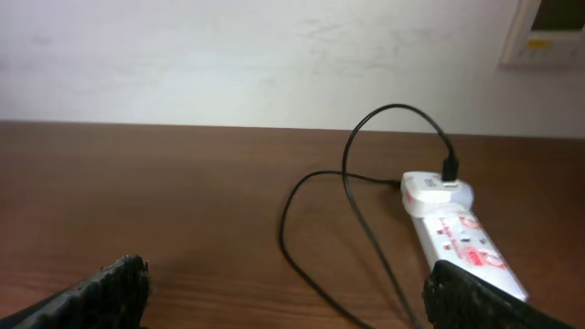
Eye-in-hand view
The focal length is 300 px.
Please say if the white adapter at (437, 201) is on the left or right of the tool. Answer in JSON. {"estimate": "right"}
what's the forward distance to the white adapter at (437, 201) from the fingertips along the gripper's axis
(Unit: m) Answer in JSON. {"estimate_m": 0.210}
